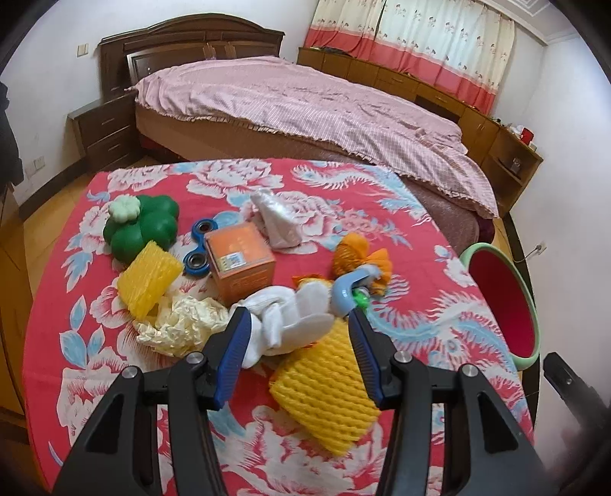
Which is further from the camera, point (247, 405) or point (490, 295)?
point (490, 295)

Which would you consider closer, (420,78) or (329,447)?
(329,447)

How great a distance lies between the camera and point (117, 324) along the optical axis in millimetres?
152

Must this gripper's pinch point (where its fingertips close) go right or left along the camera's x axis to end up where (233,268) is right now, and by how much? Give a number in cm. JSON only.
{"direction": "left", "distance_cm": 4.7}

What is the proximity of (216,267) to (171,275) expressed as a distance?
0.033m

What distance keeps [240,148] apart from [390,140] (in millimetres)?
544

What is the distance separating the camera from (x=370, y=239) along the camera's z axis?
0.903ft

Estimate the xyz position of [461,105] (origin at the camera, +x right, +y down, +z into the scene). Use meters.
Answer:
(1.840, -1.704, 1.845)

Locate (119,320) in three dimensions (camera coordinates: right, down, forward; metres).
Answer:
(-0.163, 0.060, 0.155)

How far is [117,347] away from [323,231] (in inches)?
9.64

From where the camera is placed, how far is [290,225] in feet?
0.754

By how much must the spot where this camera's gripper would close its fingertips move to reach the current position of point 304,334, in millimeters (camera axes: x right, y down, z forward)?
(1, 14, 4)

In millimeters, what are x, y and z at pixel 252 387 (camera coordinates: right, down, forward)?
(-37, 100, 150)

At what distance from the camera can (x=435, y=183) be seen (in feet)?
1.964

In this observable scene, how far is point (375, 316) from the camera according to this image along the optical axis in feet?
0.680

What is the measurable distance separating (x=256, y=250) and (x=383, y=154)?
0.636 meters

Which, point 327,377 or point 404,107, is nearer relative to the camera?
point 327,377

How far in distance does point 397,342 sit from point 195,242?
0.726 feet

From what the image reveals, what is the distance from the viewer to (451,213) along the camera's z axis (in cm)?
59.8

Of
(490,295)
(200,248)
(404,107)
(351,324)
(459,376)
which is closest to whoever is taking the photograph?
(459,376)

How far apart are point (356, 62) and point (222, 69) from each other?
75.15 inches

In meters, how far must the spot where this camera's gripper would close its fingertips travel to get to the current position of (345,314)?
0.050

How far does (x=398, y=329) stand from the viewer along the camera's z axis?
0.201 m

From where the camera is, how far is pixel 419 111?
1.392 metres

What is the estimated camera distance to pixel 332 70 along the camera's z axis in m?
2.345

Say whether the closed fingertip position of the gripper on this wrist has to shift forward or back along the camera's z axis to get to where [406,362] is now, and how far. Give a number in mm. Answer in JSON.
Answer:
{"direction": "back", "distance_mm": 58}

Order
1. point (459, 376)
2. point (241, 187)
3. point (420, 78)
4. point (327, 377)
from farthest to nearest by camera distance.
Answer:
1. point (420, 78)
2. point (241, 187)
3. point (327, 377)
4. point (459, 376)
